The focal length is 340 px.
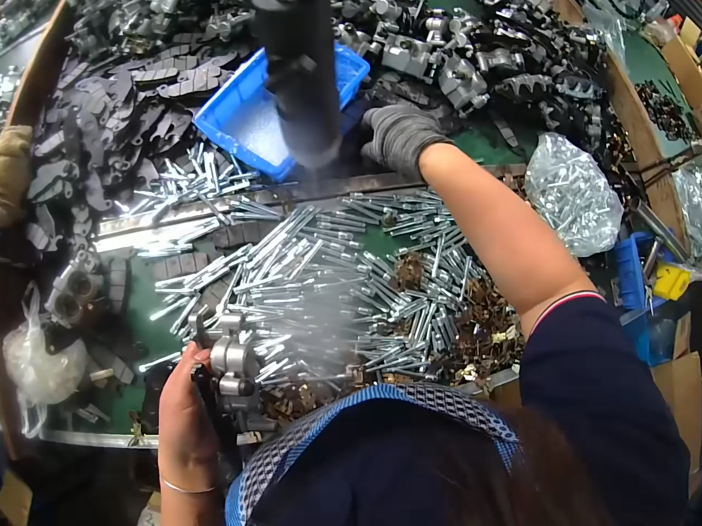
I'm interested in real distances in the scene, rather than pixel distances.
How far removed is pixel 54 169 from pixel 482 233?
541mm

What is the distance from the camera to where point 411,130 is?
0.336m

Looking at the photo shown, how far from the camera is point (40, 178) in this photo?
0.308m

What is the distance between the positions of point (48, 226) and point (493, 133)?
682 millimetres

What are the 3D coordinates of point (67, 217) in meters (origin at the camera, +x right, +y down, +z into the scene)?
(-0.396, -0.064, 0.348)

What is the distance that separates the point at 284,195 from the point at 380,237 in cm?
13.0

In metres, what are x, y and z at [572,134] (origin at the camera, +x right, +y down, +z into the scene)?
(0.436, -0.245, 0.522)

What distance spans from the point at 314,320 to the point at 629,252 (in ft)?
1.796

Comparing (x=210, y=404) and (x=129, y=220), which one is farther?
(x=129, y=220)

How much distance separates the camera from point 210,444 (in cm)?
24.9

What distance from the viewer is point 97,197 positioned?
0.354 metres

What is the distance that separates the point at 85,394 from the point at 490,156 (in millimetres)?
664

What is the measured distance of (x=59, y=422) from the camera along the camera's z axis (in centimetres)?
30.1

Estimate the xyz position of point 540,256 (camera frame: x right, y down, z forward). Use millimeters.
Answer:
(171, -5, 271)

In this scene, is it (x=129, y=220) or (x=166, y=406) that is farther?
(x=129, y=220)

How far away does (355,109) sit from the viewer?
0.437m

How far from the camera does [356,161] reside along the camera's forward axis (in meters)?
0.423

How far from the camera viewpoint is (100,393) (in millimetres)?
328

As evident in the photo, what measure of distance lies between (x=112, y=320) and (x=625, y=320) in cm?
82.0

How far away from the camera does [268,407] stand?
35.8 centimetres

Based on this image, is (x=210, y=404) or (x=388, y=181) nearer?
(x=210, y=404)
